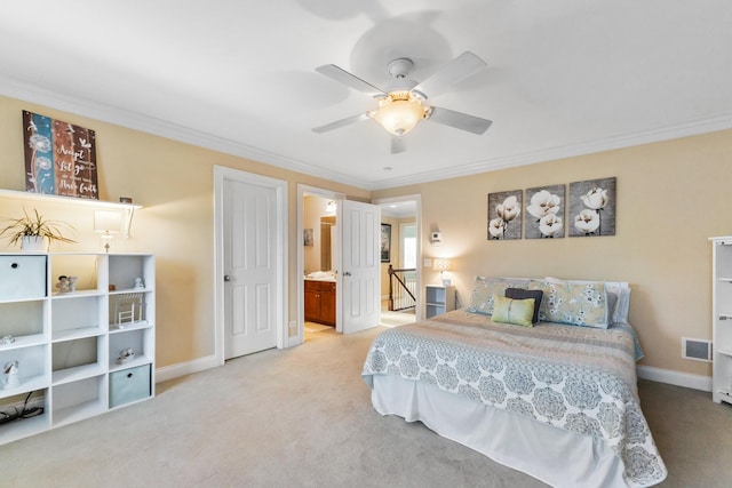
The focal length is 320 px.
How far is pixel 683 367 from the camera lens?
10.1 ft

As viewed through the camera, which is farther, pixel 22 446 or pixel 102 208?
pixel 102 208

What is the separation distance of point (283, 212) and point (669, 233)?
13.8 ft

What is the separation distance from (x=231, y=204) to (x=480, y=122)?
286 centimetres

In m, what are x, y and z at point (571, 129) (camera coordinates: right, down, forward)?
(2.01, -1.12, 3.15)

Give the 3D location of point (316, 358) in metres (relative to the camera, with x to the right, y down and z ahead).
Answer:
(-0.59, 1.35, 3.82)

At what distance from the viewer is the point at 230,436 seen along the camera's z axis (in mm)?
2219

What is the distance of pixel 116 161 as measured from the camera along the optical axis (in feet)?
9.33

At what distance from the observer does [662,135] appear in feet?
10.3

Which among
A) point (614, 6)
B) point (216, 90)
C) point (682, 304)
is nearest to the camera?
point (614, 6)

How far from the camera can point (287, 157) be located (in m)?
4.14

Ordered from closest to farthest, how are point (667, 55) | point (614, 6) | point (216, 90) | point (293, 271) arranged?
point (614, 6), point (667, 55), point (216, 90), point (293, 271)

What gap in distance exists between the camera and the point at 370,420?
96.3 inches

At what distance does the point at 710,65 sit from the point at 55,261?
4.90m

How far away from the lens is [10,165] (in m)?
2.36

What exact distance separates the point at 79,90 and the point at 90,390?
7.91 ft

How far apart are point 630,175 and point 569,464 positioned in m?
2.96

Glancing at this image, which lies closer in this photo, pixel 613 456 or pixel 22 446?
pixel 613 456

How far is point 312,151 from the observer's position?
3.88 metres

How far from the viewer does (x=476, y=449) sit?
2.08 m

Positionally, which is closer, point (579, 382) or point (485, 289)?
point (579, 382)

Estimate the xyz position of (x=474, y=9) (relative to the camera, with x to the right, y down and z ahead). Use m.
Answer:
(0.54, -1.18, 1.62)

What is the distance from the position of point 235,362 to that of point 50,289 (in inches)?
73.1
